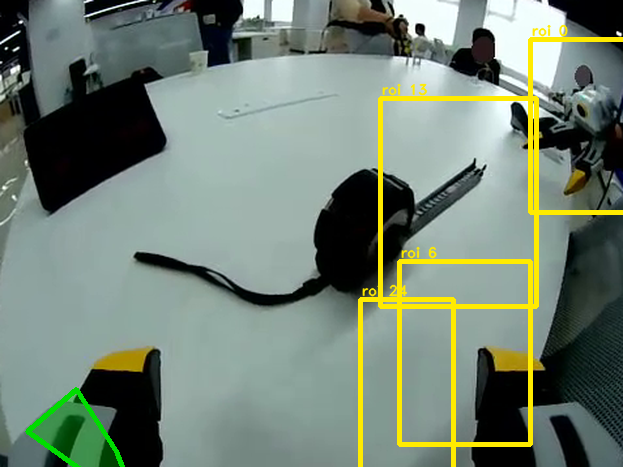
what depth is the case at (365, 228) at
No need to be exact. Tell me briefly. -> Somewhere near 18 centimetres.
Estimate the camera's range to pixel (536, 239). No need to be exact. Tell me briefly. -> Looks like 29 centimetres.
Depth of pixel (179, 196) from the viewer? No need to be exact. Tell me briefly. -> I'd estimate 31 centimetres.
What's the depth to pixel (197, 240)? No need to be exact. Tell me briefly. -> Approximately 26 centimetres.
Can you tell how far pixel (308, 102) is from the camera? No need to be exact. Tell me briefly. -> Looks like 57 centimetres.
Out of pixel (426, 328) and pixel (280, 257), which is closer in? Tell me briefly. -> I'd say pixel (426, 328).
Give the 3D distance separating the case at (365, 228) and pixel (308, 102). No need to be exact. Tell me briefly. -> Roughly 49 centimetres.
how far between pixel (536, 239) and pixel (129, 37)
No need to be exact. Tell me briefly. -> 138 centimetres
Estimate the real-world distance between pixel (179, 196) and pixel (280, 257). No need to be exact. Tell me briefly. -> About 16 centimetres.
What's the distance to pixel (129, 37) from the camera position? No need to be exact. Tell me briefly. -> 71 centimetres, roughly.
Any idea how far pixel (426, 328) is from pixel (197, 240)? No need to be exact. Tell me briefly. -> Approximately 22 centimetres.
